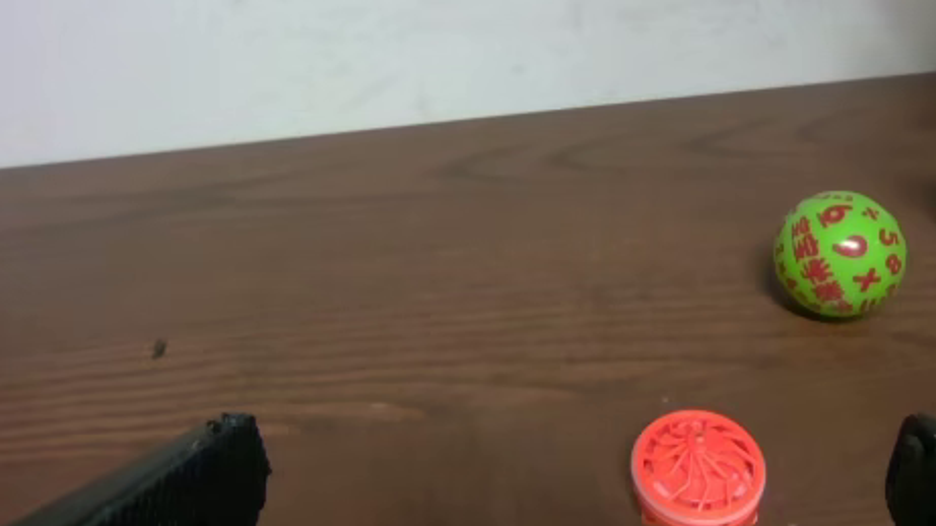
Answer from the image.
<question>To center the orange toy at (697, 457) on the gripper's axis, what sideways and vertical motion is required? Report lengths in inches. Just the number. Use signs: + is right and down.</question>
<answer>(2.1, 5.0)</answer>
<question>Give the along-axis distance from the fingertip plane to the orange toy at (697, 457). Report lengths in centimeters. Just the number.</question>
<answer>12.1</answer>
